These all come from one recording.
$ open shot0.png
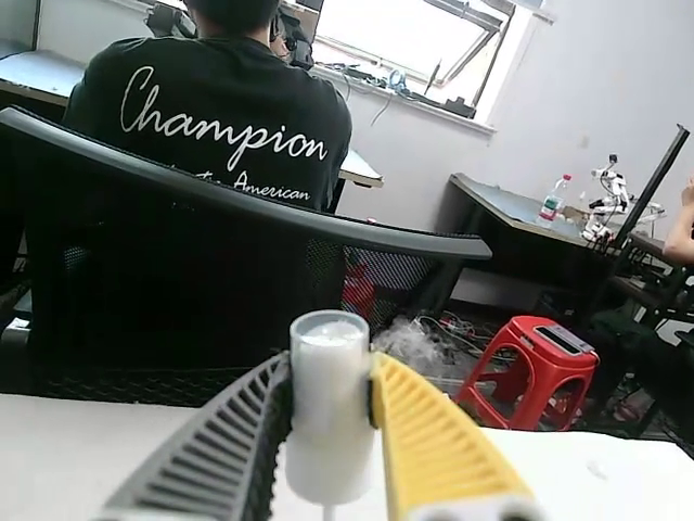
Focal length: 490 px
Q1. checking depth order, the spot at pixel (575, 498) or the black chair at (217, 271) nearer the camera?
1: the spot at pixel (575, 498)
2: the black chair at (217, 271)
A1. 1

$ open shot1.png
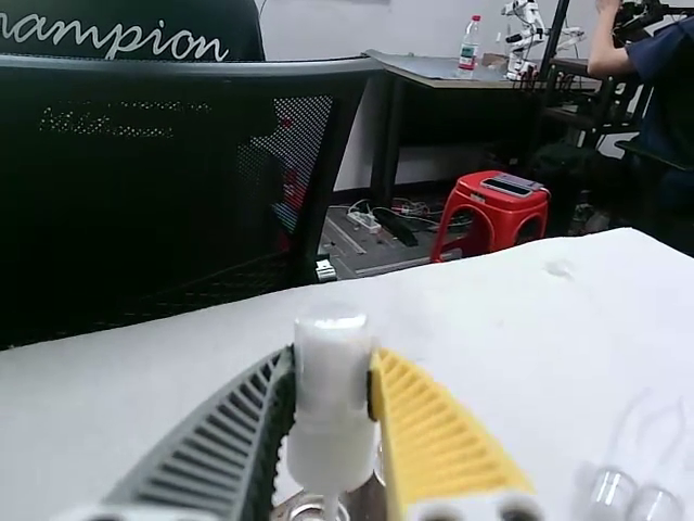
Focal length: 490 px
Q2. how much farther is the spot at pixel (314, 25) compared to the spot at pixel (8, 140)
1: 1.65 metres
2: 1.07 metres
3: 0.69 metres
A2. 1

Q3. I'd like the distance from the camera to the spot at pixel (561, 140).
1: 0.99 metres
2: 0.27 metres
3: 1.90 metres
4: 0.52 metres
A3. 3

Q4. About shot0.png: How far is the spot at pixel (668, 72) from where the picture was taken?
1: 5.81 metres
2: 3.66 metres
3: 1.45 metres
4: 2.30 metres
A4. 4

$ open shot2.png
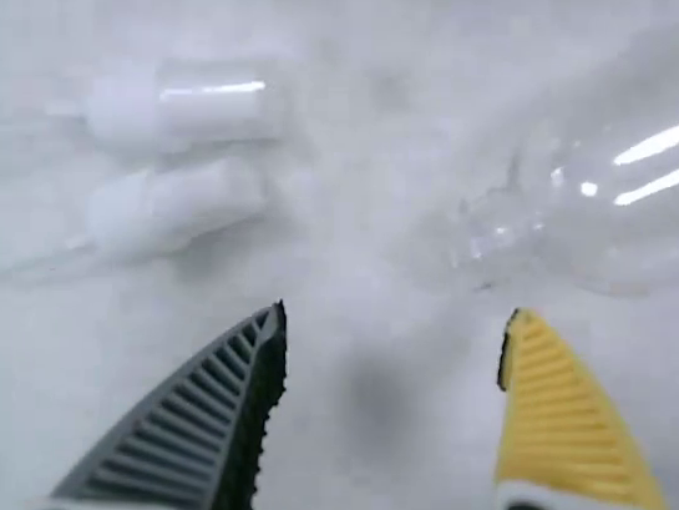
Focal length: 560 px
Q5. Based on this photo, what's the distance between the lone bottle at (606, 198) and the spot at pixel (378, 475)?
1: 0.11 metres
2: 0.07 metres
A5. 1

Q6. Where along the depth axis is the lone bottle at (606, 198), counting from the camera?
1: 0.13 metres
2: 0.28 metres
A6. 1

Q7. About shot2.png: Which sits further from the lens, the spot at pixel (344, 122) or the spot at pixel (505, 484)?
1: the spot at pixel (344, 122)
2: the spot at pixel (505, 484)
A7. 1

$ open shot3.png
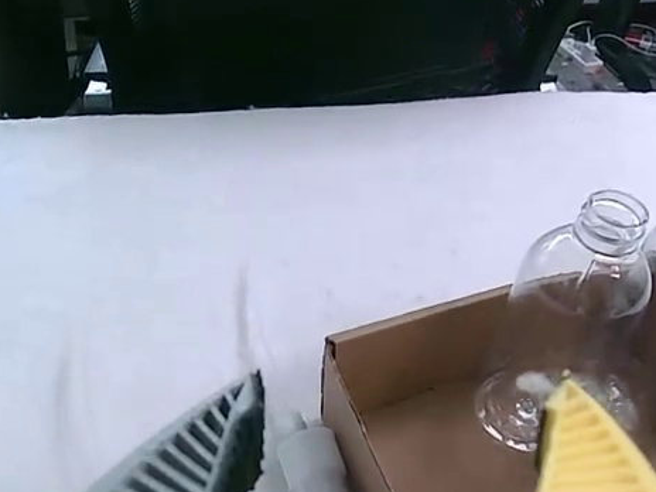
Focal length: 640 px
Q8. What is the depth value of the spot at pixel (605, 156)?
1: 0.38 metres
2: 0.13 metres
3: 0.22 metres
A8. 1

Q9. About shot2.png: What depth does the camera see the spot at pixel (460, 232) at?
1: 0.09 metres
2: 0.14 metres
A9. 2

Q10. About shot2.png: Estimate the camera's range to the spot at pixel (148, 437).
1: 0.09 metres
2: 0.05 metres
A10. 1

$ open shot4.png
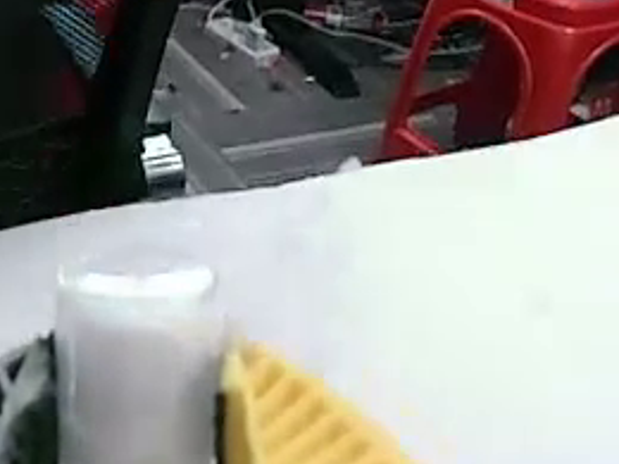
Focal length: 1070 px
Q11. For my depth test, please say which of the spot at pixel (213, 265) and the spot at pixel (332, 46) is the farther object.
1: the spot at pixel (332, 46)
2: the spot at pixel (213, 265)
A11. 1

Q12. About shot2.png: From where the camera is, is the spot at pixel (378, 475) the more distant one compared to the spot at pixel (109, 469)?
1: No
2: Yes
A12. 2

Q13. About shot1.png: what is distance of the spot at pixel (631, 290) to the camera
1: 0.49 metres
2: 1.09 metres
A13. 1

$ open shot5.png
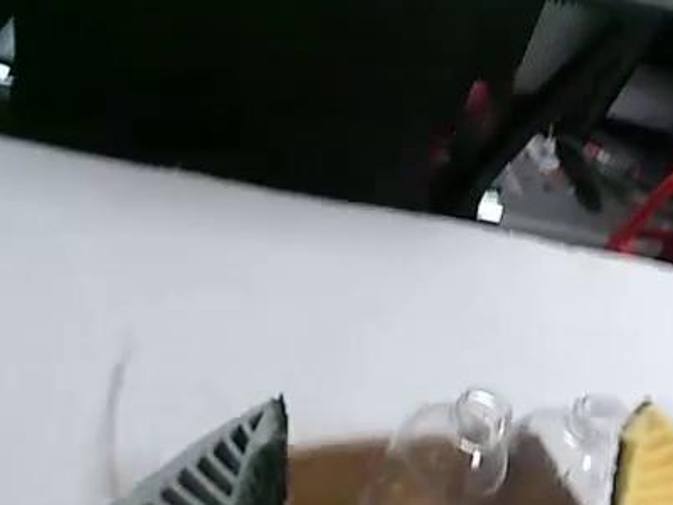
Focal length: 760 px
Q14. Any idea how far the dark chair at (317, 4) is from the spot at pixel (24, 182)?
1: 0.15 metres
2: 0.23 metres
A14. 2

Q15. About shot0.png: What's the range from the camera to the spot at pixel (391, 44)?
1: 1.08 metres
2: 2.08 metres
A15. 2

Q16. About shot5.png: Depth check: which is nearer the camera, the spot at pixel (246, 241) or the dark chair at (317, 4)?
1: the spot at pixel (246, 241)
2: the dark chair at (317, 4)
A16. 1

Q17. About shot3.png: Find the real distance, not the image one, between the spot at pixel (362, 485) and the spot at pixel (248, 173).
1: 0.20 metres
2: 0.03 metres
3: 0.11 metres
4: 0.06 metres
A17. 1

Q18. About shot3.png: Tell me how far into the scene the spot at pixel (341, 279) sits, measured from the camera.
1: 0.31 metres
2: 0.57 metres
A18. 1

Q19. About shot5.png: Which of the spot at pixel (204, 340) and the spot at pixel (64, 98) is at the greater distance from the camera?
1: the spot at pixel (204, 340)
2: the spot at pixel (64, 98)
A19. 2

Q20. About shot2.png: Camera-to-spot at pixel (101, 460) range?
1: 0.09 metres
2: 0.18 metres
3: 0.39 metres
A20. 1

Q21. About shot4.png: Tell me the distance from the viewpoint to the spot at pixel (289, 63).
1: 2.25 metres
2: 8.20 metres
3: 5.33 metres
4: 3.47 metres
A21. 1

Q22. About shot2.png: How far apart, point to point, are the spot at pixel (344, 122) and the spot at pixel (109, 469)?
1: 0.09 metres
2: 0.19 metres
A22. 1

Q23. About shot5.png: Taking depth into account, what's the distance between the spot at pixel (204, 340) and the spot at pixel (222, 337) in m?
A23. 0.01 metres

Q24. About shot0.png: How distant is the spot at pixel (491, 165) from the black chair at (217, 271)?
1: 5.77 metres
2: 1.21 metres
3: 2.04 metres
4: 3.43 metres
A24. 3

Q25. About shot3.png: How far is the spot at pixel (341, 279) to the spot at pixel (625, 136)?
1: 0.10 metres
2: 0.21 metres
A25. 2

